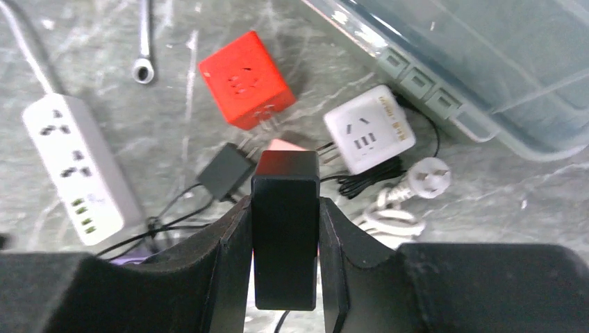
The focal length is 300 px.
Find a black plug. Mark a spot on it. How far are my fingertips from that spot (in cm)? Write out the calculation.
Where the fingertips would meet: pixel (288, 203), depth ≈ 14.9 cm
Black plug: pixel (285, 229), depth ≈ 13.3 cm
Forward = object depth − fingertip depth = 13.3 − 14.9 = -1.6 cm
Right of the fingertips ≈ -0.1 cm
Down from the fingertips ≈ 1.0 cm
Total distance = √(forward² + right² + down²) = √((-1.6)² + (-0.1)² + 1.0²) = 1.9 cm
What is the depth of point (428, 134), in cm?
29.0
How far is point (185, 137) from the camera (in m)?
0.320
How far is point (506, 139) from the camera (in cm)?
17.6
